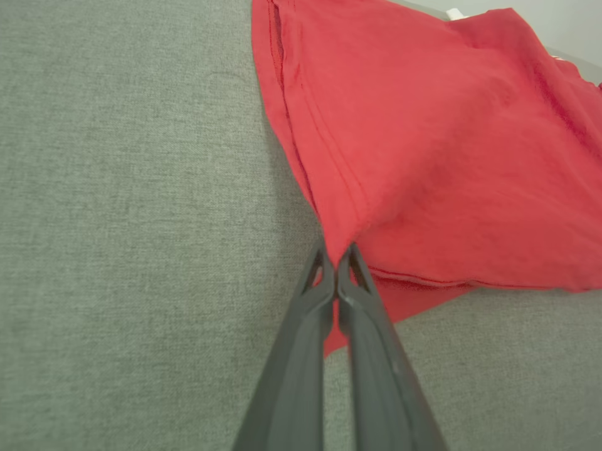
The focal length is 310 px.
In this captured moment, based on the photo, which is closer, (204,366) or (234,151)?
(204,366)

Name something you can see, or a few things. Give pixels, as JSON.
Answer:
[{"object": "red cloth", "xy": [342, 219]}]

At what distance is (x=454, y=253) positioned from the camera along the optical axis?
0.525 feet

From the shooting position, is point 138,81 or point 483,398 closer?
point 483,398

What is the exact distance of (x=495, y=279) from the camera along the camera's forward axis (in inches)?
6.30

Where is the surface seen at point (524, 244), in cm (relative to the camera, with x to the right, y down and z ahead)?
(13.5, 1.1, 17.0)

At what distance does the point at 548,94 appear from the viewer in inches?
10.15

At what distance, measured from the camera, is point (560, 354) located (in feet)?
0.505

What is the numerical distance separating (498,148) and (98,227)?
0.247m

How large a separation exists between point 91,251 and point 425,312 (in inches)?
5.96

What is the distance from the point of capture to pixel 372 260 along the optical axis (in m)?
0.143

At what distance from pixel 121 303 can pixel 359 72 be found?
0.202 m

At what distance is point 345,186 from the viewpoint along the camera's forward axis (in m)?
0.140

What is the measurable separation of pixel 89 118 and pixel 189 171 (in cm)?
5.4

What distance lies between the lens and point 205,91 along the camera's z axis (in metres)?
0.173

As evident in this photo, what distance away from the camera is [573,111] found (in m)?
0.244

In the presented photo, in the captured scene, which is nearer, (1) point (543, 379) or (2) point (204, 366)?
(2) point (204, 366)

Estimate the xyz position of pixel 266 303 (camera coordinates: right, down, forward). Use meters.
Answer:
(-0.015, 0.034, 0.130)
